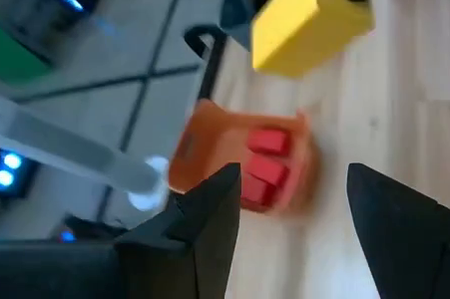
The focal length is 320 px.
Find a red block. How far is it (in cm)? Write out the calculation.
Pixel: (267, 141)
Opposite edges: (247, 138), (289, 144)
Apparent size = sqrt((289 - 247)**2 + (144 - 138)**2) = 42 px
Actual size ~ 6.5 cm
Depth = focal length * actual size / apparent size = 320 * 6.5 / 42 = 49.5 cm
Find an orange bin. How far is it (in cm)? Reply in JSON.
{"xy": [212, 145], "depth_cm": 53.3}
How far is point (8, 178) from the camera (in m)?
2.187
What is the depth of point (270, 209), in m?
0.407
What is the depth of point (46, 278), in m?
0.037
